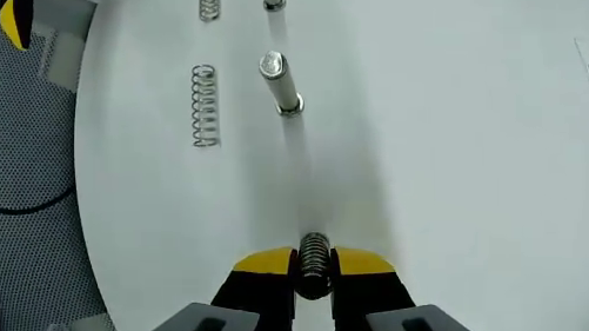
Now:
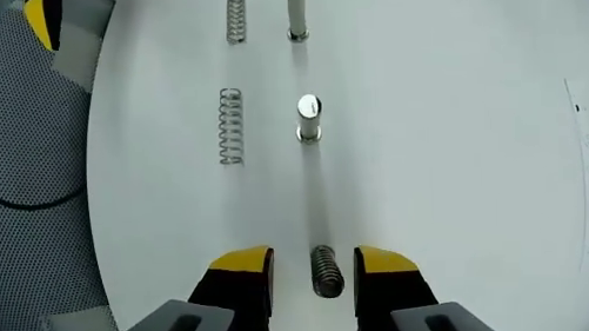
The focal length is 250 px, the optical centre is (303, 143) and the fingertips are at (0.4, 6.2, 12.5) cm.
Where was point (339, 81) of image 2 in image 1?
[322, 56]
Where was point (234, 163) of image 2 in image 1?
[210, 145]
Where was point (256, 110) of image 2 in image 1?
[232, 86]
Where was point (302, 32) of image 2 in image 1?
[278, 0]
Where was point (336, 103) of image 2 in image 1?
[320, 77]
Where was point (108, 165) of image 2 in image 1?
[93, 163]
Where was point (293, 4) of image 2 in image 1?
out of view
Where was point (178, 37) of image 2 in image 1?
[153, 24]
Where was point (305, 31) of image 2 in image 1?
out of view
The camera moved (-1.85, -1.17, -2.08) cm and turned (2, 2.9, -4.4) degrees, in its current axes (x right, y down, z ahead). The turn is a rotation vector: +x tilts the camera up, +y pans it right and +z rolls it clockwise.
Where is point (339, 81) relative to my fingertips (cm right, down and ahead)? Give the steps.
Same point in image 1: (322, 56)
Lens distortion: small
With the camera's turn undone = (322, 56) rotated by (-2, -2.9, 4.4) degrees = (315, 67)
Shift in x = 315 - 339 = -24 px
Pixels from centre = 315 - 303 = 12 px
Depth = (focal length * move right - pixels from centre * move ahead) / shift = (250 * (-1.85) - 12 * (-2.08)) / (-24) = (-462.5 - (-24.96)) / (-24) = -437.54 / (-24) = 18.2 cm
Right of the camera = (x - centre x) * depth / focal length = (339 - 303) * 18.2 / 250 = 2.6 cm
Down from the camera = (y - centre y) * depth / focal length = (81 - 143) * 18.2 / 250 = -4.5 cm
From the fingertips = (right, down, depth) - fingertips = (2.6, -4.5, 18.2) - (0.4, 6.2, 12.5) = (2.2, -10.7, 5.7) cm
Would closing now pinch that exact spot? no
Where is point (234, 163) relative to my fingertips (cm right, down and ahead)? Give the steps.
Same point in image 1: (210, 145)
Lens distortion: small
With the camera's turn undone = (210, 145) rotated by (-2, -2.9, 4.4) degrees = (195, 146)
Shift in x = 195 - 234 = -39 px
Pixels from centre = 195 - 303 = -108 px
Depth = (focal length * move right - pixels from centre * move ahead) / shift = (250 * (-1.85) - (-108) * (-2.08)) / (-39) = (-462.5 - 224.64) / (-39) = -687.14 / (-39) = 17.6 cm
Right of the camera = (x - centre x) * depth / focal length = (234 - 303) * 17.6 / 250 = -4.9 cm
Down from the camera = (y - centre y) * depth / focal length = (163 - 143) * 17.6 / 250 = 1.4 cm
From the fingertips = (right, down, depth) - fingertips = (-4.9, 1.4, 17.6) - (0.4, 6.2, 12.5) = (-5.3, -4.8, 5.1) cm
Would closing now pinch that exact spot? no
